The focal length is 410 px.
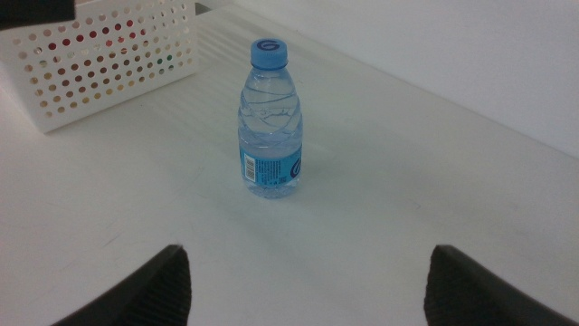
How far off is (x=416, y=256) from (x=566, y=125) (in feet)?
0.931

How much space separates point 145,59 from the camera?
0.553 m

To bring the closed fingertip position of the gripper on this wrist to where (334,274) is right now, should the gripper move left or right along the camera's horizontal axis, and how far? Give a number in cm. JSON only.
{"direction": "right", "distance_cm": 3.5}

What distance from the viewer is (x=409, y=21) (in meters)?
0.593

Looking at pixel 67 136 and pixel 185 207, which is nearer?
pixel 185 207

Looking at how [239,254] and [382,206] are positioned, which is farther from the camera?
[382,206]

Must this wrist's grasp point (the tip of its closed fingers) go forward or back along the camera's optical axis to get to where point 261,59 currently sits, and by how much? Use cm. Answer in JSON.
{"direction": "forward", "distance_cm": 21.8}

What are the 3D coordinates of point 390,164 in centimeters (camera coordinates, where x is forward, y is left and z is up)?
(49.4, -12.2, -0.3)

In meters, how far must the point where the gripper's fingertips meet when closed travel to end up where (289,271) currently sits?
0.274

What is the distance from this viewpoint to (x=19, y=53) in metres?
0.431

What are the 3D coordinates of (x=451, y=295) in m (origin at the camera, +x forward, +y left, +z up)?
(0.102, -0.040, -0.033)

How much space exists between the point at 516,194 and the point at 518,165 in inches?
2.13

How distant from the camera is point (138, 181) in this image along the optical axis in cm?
46.3

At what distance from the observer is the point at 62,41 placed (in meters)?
0.461

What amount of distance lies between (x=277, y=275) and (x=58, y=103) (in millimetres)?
340

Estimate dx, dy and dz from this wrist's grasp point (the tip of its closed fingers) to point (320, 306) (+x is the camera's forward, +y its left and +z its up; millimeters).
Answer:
(239, -21, -94)

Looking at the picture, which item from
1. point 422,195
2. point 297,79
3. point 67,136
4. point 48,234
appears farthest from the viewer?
point 297,79

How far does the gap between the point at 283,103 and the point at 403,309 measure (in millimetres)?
209

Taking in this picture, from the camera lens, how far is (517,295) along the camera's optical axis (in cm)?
8.7

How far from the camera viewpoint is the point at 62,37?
45.6 cm

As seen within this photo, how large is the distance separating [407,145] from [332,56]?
243 millimetres

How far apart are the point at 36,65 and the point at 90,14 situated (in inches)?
3.18

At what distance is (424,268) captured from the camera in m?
0.389

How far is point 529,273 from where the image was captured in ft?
1.270

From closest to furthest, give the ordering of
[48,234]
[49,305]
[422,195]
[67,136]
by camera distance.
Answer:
[49,305]
[48,234]
[422,195]
[67,136]

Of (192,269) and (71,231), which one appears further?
(71,231)

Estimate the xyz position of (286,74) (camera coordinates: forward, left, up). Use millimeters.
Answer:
(359, 3, 77)
